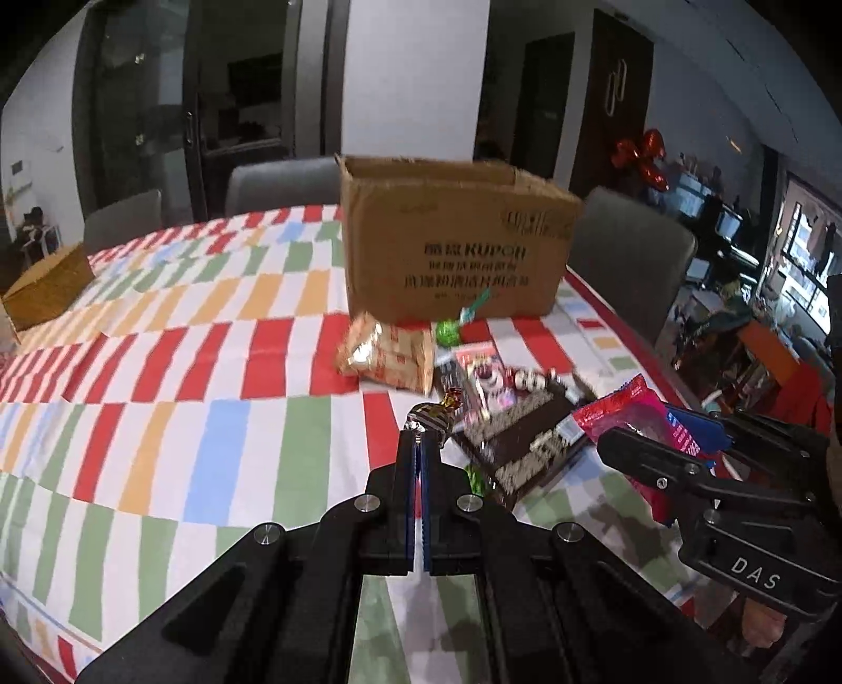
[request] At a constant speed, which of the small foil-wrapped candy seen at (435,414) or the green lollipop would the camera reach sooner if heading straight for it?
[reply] the small foil-wrapped candy
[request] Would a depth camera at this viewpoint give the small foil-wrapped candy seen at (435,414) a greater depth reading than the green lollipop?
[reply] no
